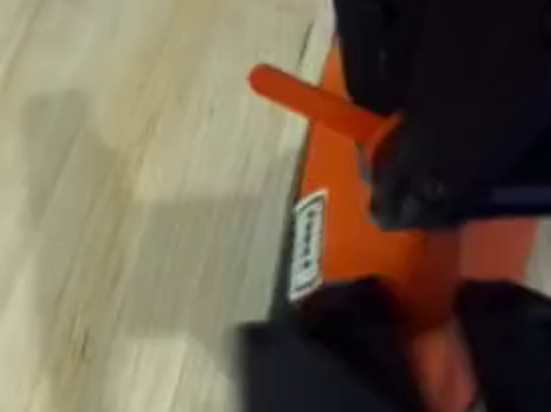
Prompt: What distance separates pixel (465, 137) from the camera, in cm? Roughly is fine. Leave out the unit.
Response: 11

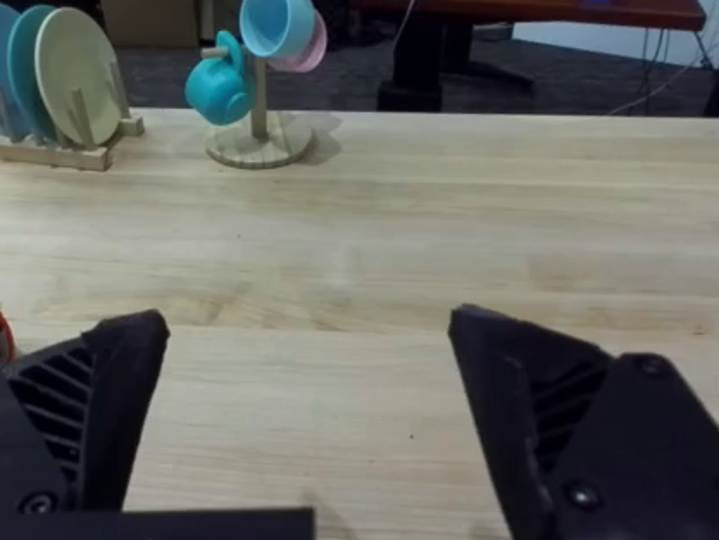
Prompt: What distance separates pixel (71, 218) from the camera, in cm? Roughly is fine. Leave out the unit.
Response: 48

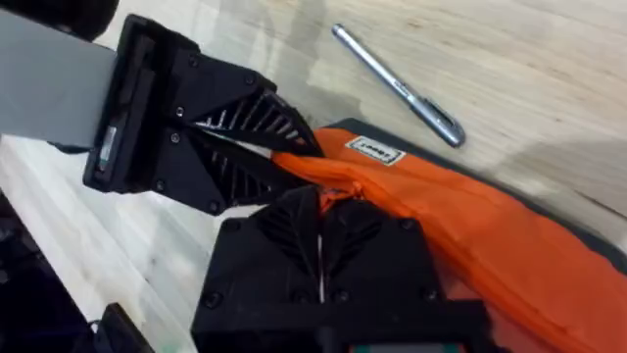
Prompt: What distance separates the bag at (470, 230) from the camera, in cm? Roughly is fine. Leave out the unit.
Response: 18

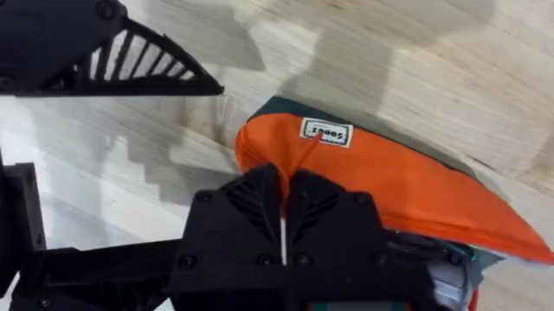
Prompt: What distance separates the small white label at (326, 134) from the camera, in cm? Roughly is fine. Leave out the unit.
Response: 22

